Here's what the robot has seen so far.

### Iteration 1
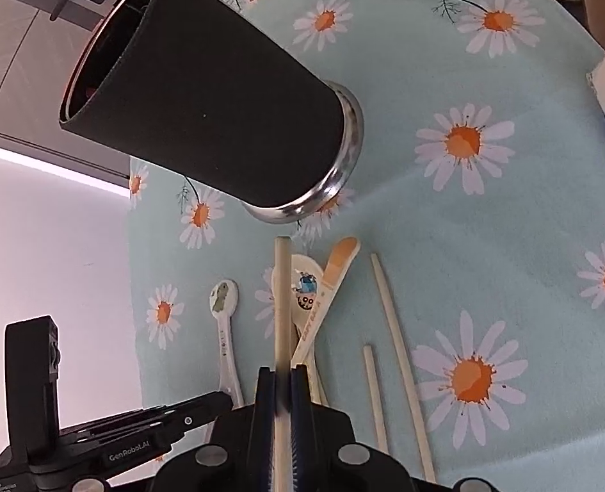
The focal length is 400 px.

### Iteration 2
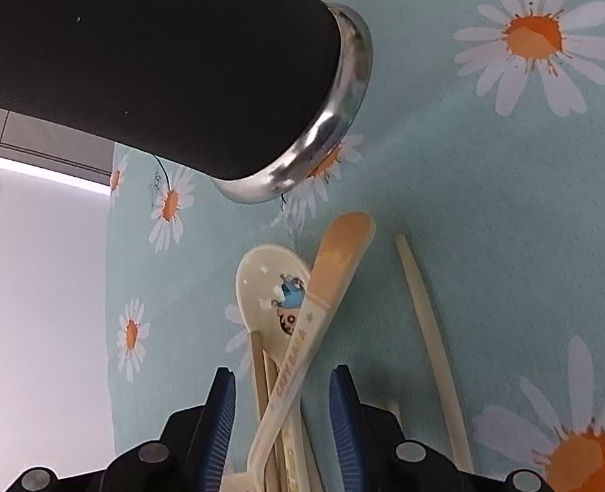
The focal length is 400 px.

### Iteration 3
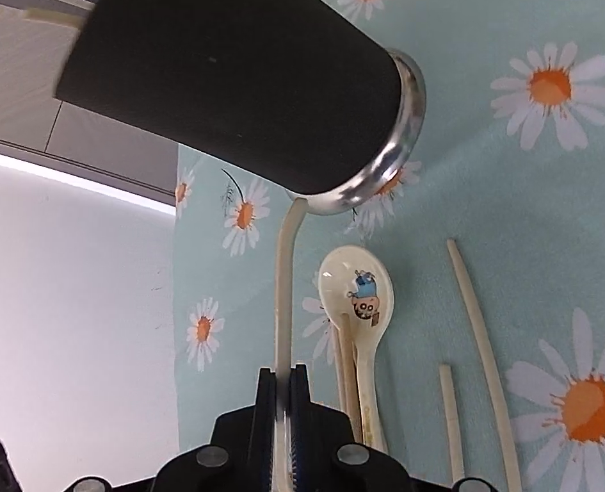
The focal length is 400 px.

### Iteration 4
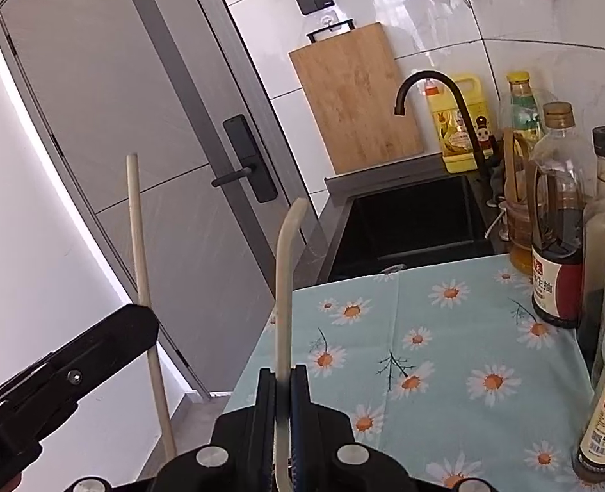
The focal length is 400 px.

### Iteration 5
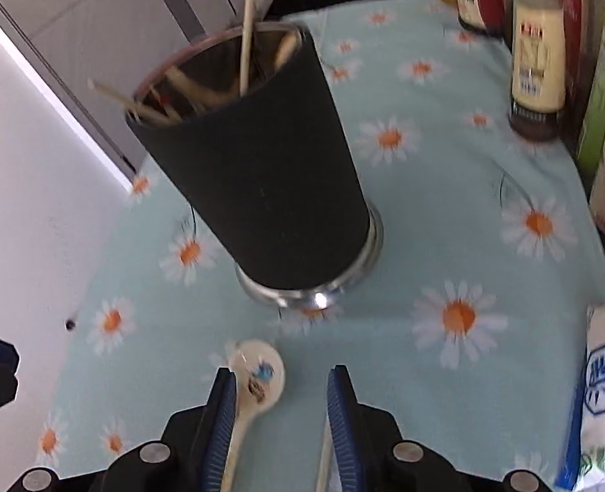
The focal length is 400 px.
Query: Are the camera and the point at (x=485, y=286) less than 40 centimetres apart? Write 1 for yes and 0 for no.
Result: 1
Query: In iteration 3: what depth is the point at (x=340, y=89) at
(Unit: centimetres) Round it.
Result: about 17 centimetres
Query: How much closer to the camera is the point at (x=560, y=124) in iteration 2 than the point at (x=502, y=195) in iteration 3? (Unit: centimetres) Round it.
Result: 6 centimetres
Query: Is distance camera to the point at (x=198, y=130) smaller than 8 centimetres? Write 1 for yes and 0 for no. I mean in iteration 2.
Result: 0
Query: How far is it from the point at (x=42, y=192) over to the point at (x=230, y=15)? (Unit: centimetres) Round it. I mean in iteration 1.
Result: about 159 centimetres
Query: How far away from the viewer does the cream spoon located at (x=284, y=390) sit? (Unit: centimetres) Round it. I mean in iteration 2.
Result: about 13 centimetres
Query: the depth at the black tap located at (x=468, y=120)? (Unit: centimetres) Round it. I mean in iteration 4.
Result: about 80 centimetres
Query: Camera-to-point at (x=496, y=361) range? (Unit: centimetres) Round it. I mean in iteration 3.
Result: about 13 centimetres
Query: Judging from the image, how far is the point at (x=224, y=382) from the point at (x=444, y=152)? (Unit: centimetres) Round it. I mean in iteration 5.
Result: about 29 centimetres
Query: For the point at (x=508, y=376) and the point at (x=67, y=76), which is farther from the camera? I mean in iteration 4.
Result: the point at (x=67, y=76)
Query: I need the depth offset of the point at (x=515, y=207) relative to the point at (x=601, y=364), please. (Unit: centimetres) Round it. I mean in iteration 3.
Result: about 4 centimetres
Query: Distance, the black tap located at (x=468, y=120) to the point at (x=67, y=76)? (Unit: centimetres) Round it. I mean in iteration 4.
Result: about 129 centimetres
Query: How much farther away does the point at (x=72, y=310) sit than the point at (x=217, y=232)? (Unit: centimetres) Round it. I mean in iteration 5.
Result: about 120 centimetres
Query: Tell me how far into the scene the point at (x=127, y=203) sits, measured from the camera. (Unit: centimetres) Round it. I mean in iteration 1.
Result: about 176 centimetres
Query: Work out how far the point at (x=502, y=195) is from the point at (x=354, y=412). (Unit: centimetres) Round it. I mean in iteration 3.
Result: about 12 centimetres
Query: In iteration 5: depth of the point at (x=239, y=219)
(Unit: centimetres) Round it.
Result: about 21 centimetres
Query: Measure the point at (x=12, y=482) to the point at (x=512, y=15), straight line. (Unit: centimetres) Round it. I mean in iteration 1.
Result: about 42 centimetres
